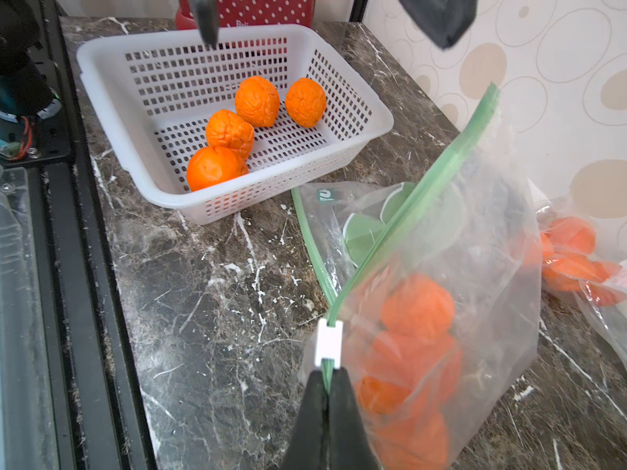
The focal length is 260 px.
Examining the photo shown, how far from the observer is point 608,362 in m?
0.391

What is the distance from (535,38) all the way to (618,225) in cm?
36.5

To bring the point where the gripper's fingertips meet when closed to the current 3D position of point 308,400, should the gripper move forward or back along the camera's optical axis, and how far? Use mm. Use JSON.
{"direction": "back", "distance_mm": 18}

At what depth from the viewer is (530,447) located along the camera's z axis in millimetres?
311

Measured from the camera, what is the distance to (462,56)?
1.973 ft

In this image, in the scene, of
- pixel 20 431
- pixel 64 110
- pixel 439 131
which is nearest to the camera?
pixel 20 431

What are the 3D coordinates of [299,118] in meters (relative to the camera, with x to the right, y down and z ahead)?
(-0.022, -0.189, 0.461)

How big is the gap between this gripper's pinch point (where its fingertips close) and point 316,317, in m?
0.245

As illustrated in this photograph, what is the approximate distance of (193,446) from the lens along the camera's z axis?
25.6 centimetres

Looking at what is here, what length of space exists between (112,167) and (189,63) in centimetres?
18.1

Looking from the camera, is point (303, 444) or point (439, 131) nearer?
point (303, 444)

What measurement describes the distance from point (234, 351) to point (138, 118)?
0.337m

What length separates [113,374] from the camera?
0.274 meters

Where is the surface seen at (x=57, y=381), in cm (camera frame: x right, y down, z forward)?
(-23.9, 12.8, 26.0)

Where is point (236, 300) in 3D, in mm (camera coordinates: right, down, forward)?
(-92, 75, 327)

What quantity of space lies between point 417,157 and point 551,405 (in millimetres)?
429

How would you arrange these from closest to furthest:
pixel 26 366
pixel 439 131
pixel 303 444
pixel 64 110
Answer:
pixel 303 444 < pixel 26 366 < pixel 64 110 < pixel 439 131

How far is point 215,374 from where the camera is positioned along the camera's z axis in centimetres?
28.7

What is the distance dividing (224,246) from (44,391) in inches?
7.97

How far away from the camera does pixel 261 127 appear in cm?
46.9

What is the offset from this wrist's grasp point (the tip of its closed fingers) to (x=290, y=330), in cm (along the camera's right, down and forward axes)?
(-3.3, 5.8, 22.7)

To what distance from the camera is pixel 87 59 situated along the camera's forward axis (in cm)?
31.8

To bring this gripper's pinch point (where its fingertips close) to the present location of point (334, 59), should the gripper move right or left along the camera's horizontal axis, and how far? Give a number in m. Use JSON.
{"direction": "right", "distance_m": 0.031}

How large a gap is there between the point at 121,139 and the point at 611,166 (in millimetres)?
749

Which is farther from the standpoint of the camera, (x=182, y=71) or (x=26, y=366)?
(x=182, y=71)

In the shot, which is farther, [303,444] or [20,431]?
[20,431]

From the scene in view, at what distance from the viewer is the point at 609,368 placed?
0.387 metres
